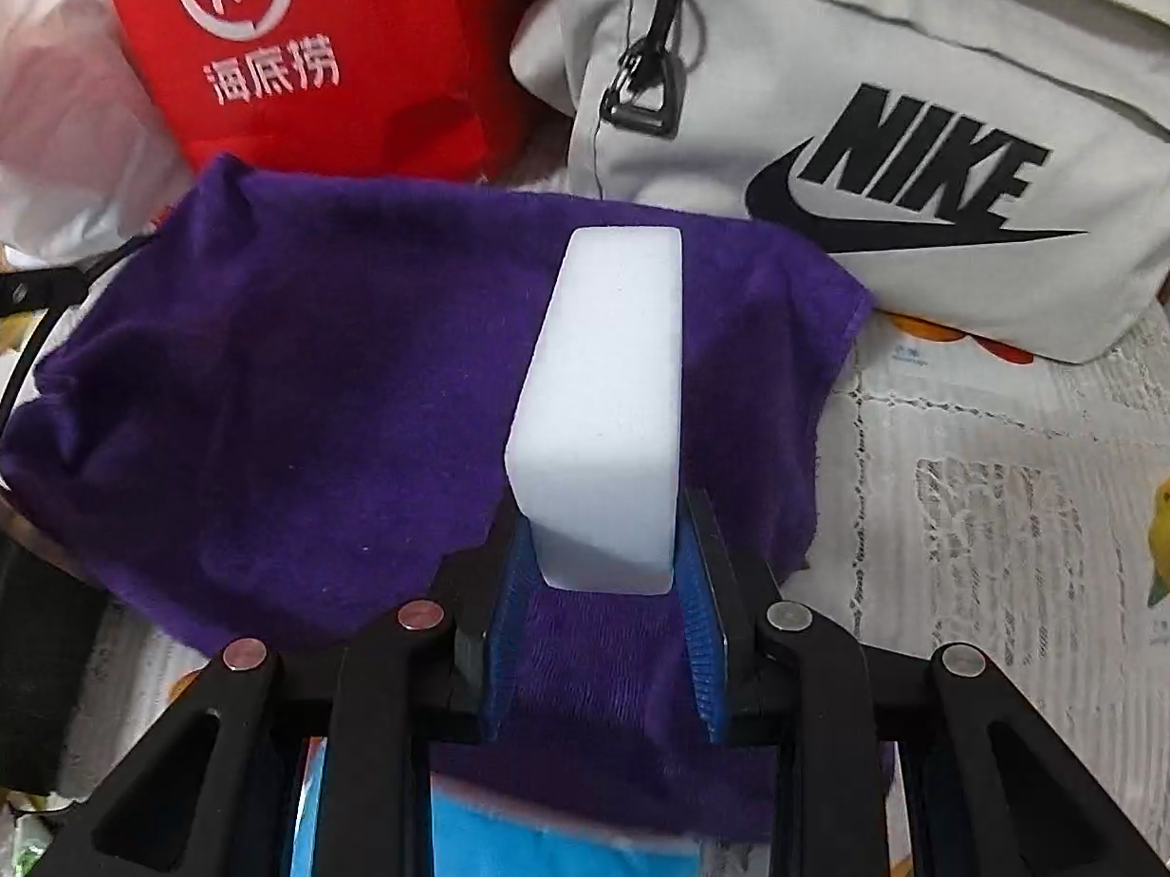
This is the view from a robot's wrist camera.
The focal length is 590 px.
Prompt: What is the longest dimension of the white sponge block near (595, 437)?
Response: About 82 mm, I think.

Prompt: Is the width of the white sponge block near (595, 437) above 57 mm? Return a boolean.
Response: False

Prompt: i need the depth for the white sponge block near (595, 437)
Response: About 100 mm from the camera.

